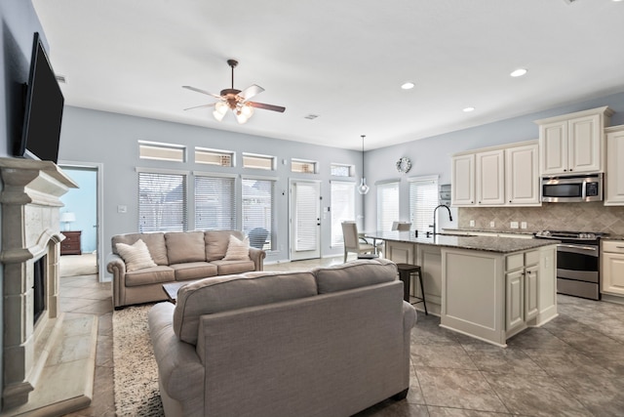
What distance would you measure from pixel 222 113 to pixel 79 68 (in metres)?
1.87

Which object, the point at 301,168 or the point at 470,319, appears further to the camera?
the point at 301,168

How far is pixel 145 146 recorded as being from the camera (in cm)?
584

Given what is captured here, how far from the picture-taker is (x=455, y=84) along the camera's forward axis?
13.8 ft

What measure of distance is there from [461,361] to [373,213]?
601cm

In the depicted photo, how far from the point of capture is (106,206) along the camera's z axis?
5.32 m

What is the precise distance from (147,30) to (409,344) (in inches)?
138

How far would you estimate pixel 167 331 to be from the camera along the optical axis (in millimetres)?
1529

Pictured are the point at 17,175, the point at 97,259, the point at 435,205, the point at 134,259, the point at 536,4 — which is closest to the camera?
the point at 17,175

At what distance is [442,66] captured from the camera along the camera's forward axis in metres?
3.69

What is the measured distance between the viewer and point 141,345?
112 inches

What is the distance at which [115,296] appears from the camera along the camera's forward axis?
3744 mm

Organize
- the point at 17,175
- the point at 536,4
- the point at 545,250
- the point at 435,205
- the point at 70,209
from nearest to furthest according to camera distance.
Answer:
the point at 17,175 → the point at 536,4 → the point at 545,250 → the point at 435,205 → the point at 70,209

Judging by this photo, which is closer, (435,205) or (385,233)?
(385,233)

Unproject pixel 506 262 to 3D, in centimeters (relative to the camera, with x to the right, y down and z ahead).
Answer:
(174, 48, 278)

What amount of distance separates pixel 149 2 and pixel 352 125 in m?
4.27

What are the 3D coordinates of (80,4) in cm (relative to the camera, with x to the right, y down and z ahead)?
(-193, -170, 260)

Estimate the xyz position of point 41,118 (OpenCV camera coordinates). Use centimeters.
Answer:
(-210, -69, 241)

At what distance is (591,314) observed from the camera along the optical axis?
366 centimetres

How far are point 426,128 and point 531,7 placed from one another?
3.89 metres

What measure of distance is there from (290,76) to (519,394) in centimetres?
385

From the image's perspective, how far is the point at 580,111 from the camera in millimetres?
4512

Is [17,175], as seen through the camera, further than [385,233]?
No
